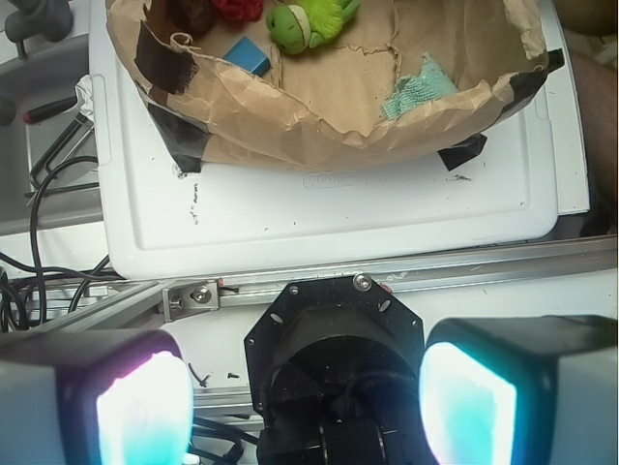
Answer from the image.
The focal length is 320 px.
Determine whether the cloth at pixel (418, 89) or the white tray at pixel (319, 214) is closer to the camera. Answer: The cloth is nearer the lens.
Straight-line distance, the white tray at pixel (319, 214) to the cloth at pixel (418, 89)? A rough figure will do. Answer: Looks like 5 inches.
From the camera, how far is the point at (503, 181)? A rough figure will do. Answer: I'd say 12 inches.
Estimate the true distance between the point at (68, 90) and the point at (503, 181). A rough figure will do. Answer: Roughly 23 inches.
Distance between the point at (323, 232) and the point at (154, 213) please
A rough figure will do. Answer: 7 inches
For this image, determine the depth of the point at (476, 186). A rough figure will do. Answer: It's roughly 12 inches from the lens.
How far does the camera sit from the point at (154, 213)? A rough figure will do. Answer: It's 12 inches away.
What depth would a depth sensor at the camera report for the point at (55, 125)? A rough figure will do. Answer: The camera is 18 inches from the point at (55, 125).
